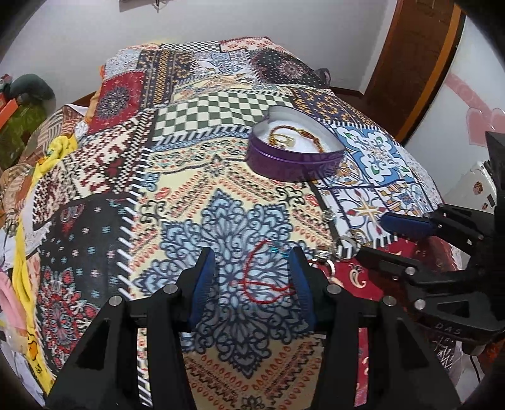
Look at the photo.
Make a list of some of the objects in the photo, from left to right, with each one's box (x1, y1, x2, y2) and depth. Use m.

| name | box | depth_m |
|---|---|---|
| red string bracelet | [238, 239, 296, 304] | 0.121 |
| purple heart-shaped box | [246, 106, 345, 182] | 0.166 |
| gold bracelet | [268, 126, 324, 153] | 0.177 |

